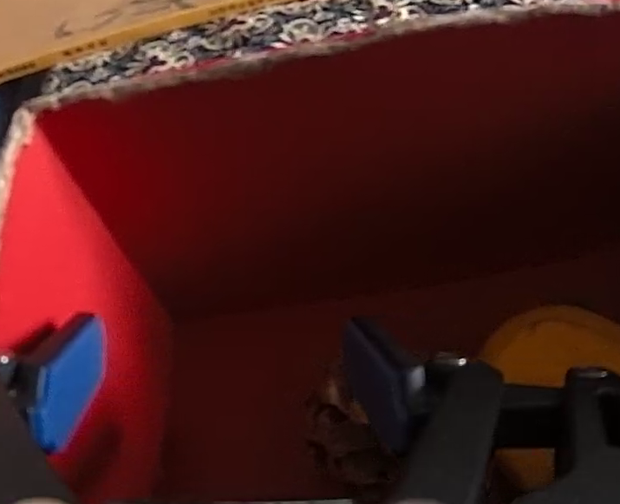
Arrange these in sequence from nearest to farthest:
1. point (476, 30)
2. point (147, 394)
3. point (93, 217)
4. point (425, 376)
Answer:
1. point (425, 376)
2. point (476, 30)
3. point (93, 217)
4. point (147, 394)

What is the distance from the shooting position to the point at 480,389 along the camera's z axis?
0.10 meters

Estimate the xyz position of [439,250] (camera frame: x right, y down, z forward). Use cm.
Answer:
(4.6, 0.0, 22.7)

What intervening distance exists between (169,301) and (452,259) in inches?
4.20

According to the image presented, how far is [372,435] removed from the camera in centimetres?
19.0

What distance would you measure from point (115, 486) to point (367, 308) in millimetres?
114

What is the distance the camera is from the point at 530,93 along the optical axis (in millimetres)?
166

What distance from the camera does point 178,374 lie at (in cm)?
24.5

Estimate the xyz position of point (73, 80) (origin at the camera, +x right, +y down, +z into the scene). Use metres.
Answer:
(-0.141, -0.101, 0.357)

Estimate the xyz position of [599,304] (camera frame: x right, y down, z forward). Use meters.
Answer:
(0.112, 0.022, 0.231)

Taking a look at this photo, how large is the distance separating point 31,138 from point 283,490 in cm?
14.3

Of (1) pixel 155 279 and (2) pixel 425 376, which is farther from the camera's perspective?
(1) pixel 155 279

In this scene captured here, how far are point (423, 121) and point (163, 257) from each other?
99 mm

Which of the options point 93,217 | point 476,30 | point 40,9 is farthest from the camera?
point 40,9

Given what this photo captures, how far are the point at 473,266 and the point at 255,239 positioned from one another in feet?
0.28

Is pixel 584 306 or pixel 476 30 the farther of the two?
pixel 584 306

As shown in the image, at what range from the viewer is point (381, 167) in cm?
18.6

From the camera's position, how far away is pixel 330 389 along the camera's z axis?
7.78 inches

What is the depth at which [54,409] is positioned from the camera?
4.01 inches

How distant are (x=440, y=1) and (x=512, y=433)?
0.30 meters

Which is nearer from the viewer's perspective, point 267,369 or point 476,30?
point 476,30

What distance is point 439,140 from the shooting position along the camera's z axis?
178 mm

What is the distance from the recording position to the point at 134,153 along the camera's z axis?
0.17 m
